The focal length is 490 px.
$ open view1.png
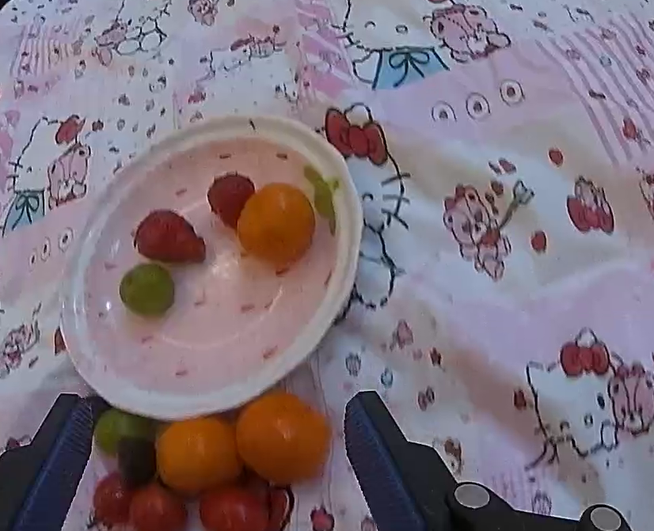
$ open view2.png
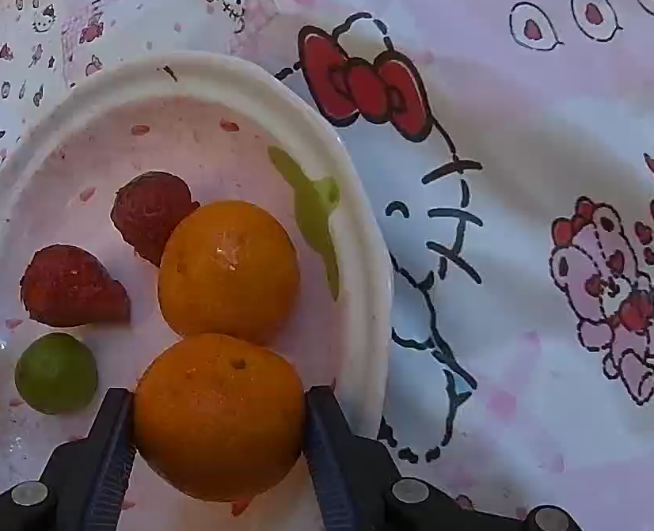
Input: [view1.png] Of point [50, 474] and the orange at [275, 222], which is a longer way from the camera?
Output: the orange at [275, 222]
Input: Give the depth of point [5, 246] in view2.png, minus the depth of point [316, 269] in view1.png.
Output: -3.1 inches
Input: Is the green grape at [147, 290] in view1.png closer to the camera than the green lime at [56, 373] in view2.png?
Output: no
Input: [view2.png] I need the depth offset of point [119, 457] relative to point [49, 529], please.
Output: 1.1 inches
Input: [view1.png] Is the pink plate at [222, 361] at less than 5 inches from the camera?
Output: no
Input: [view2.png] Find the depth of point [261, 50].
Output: 5.9 inches
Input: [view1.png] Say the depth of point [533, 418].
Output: 7.3 inches
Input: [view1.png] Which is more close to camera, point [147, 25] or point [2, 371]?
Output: point [2, 371]
